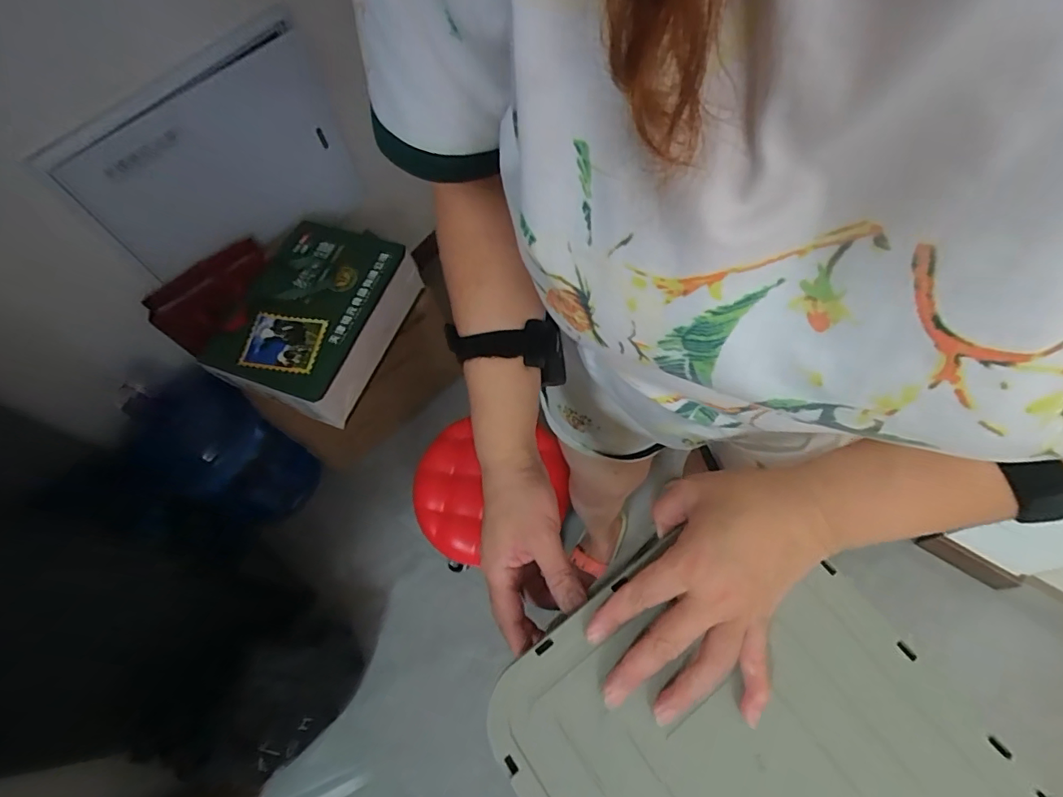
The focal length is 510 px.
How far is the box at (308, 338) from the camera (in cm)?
104.1
